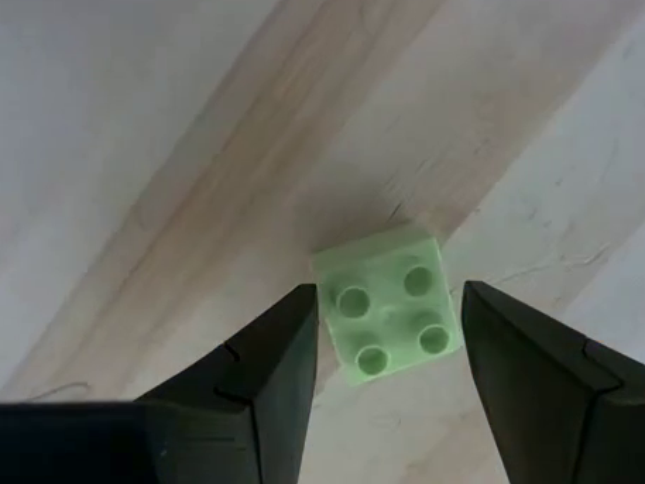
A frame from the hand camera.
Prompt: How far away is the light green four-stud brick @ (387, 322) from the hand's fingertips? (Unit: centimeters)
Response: 0.6cm

